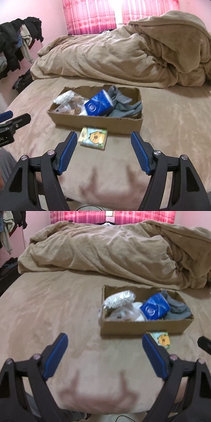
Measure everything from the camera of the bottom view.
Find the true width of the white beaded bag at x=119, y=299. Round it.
About 3 centimetres, judging by the image.
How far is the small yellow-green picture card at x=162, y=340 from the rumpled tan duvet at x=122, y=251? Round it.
My estimate is 36 centimetres.
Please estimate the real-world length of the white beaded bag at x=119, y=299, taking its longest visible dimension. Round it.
I'd guess 8 centimetres.
